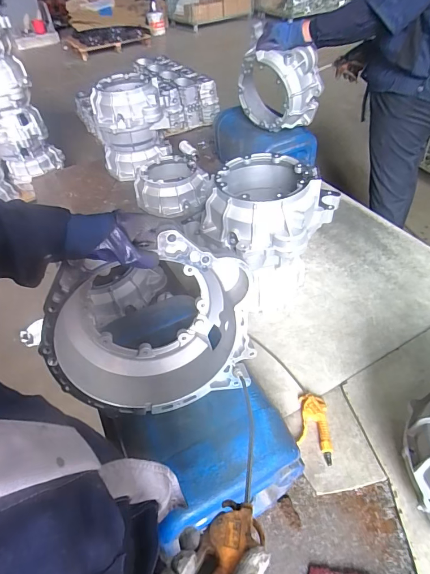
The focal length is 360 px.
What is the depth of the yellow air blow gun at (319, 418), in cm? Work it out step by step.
Edge pixels: (304, 393), (331, 465)
Actual size ≈ 18.1 cm
Size in the image = √((331 − 304)² + (465 − 393)²) = 77 px
Distance from the camera = focal length × actual size / size in the image = 360 × 18.1 / 77 = 84.6 cm
